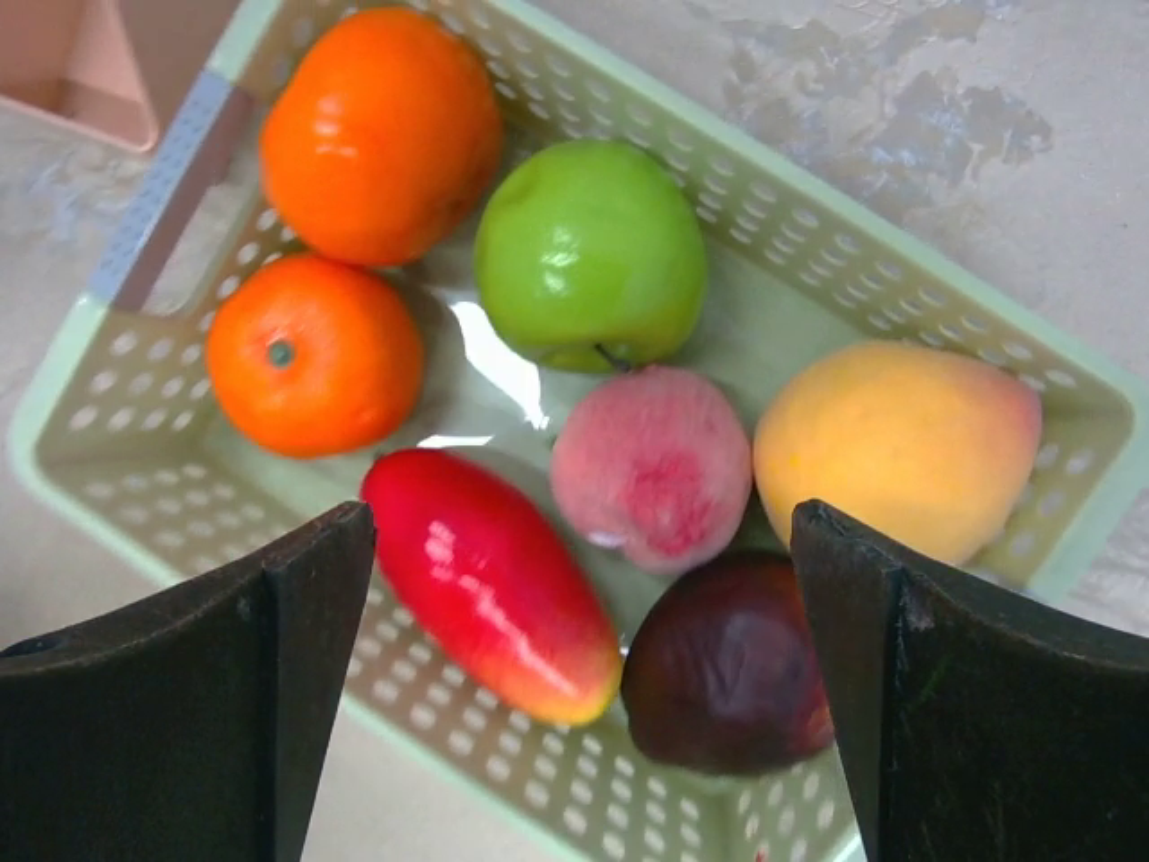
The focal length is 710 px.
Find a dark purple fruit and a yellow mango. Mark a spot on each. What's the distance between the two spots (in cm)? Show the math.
Dark purple fruit: pixel (724, 699), depth ~ 21.9 cm
Yellow mango: pixel (911, 439), depth ~ 20.0 cm
Gap in the image plane ~ 9.5 cm
Depth gap = 21.9 - 20.0 = 1.9 cm
Distance = sqrt(gap in the image plane**2 + depth gap**2) = sqrt(9.5**2 + 1.9**2) = 9.7 cm
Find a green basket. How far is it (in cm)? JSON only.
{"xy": [121, 440], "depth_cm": 25.5}
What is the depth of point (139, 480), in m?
0.252
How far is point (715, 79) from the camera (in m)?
0.279
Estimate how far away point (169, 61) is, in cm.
25.1
